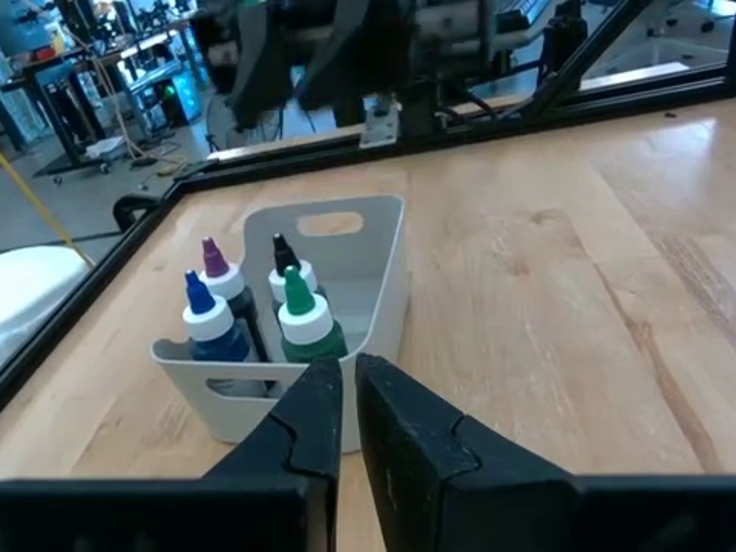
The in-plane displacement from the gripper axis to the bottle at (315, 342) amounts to 0.001 metres left and 0.065 metres down.
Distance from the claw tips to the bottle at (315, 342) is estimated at 0.156 metres.
